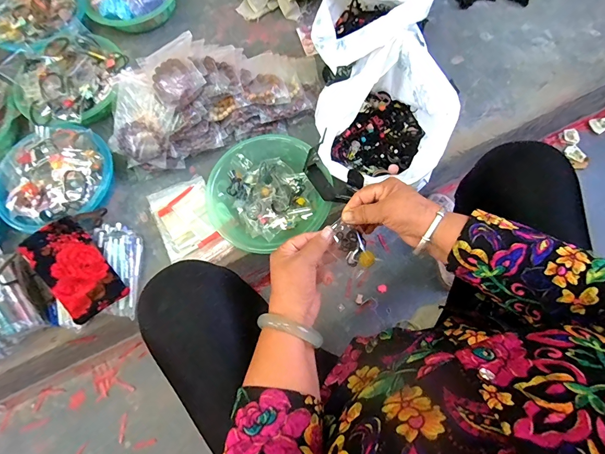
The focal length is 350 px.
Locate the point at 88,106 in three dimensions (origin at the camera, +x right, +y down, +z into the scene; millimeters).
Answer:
(-457, -261, 773)

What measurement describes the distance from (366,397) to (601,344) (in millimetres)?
192

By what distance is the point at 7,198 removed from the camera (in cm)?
71.0

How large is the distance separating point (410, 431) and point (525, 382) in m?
0.08

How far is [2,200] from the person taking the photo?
723 millimetres

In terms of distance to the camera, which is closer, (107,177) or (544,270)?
(544,270)

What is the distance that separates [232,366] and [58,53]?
0.80 metres

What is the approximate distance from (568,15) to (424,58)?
1.886 feet

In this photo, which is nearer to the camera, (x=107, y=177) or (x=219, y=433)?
(x=219, y=433)

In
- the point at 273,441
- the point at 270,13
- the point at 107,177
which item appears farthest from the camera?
the point at 270,13

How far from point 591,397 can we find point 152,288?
408 millimetres

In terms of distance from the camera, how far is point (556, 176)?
0.42 m

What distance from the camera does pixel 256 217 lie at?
692 millimetres

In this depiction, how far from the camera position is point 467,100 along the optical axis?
2.531 ft

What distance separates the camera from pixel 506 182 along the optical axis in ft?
1.49

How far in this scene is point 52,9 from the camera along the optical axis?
2.710ft

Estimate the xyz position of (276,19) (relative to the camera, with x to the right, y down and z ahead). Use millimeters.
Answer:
(-64, -536, 889)

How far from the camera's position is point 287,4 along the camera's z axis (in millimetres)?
856

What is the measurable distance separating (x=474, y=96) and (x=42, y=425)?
122.7cm

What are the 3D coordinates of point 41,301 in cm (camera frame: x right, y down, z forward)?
(-50.1, 14.2, 71.4)

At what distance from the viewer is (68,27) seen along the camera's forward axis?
2.710 ft

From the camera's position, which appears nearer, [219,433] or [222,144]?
[219,433]

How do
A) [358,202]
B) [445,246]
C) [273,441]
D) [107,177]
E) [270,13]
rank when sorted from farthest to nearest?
[270,13] > [107,177] > [358,202] > [445,246] > [273,441]
